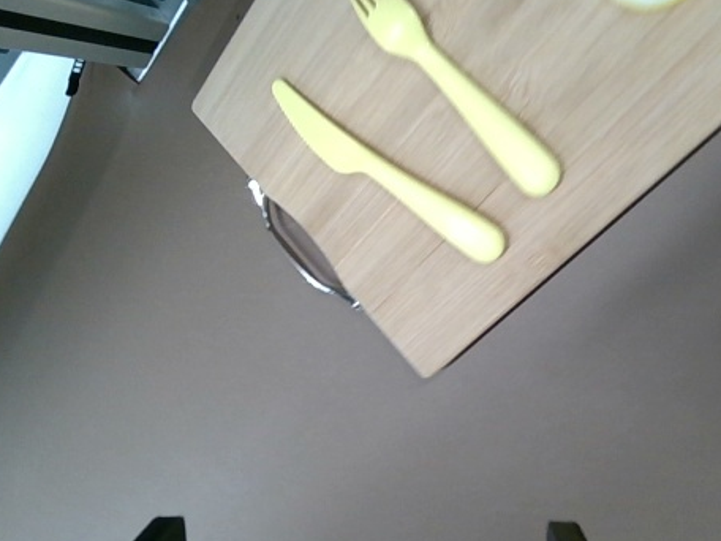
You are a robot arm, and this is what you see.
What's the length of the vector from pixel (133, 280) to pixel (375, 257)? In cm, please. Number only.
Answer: 22.5
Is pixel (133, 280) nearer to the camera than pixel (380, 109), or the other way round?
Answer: pixel (380, 109)
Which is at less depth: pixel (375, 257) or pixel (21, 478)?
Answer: pixel (375, 257)
